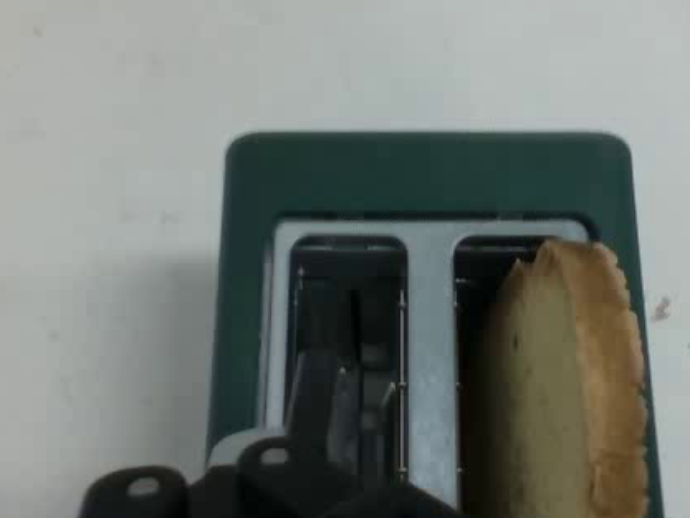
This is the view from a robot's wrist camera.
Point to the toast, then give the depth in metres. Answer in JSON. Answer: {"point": [565, 381], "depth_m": 0.241}
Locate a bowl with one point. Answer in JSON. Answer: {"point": null}
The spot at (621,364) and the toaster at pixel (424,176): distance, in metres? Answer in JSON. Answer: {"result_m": 0.100}
